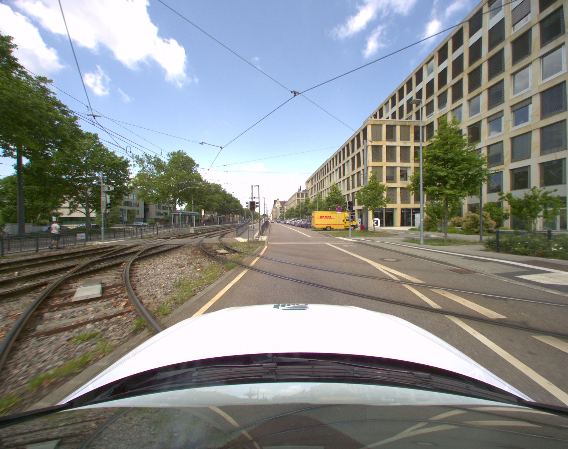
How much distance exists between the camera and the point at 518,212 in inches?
622

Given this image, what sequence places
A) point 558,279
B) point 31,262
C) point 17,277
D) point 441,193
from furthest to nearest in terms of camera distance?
point 441,193, point 31,262, point 17,277, point 558,279

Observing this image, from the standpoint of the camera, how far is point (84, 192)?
2835 cm

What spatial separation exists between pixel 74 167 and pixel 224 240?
24.2 meters

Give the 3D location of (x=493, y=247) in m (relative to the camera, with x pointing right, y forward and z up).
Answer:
(9.07, 9.38, -1.07)

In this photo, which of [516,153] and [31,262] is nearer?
[31,262]

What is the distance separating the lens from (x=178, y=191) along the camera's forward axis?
5211cm

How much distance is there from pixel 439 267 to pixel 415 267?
0.65 metres

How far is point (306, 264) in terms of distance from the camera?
22.1 feet

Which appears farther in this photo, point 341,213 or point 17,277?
point 341,213

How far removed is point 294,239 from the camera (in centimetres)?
1448

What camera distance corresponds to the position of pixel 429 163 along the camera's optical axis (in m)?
13.8

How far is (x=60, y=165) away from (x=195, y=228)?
18.7m

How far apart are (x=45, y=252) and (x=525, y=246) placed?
21.8m

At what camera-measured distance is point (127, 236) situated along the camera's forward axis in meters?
20.7

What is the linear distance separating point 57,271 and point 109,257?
244 centimetres

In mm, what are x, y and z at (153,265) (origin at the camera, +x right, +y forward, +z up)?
(-5075, 8005, -1571)

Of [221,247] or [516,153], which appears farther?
[516,153]

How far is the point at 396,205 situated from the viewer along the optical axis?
127ft

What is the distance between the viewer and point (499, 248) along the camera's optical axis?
893cm

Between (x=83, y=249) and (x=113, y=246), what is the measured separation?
2.22m

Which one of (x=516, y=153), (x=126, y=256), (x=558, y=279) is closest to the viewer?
(x=558, y=279)

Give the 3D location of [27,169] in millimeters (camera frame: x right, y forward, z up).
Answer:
(-28369, 23146, 5732)
